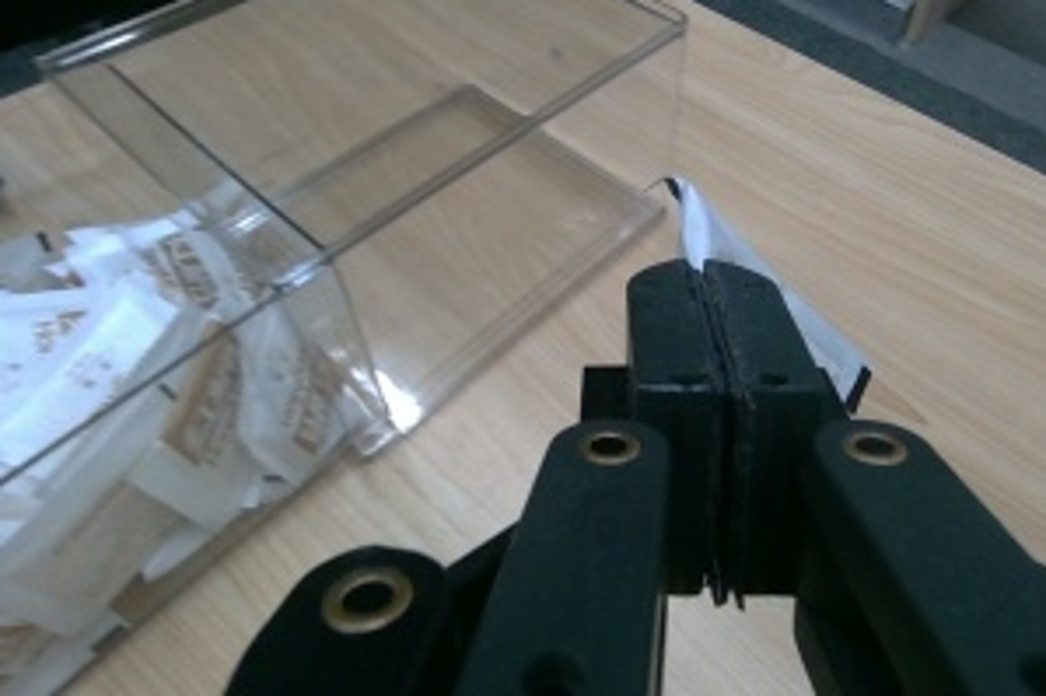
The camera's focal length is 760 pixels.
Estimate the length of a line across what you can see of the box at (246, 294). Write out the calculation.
Physical span ≈ 18.4 cm
Edges: (67, 49), (360, 450)
Span in the image = √((360 − 67)² + (450 − 49)²) = 497 px
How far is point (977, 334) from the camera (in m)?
0.35
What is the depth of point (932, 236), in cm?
38.6
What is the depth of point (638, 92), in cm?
30.3
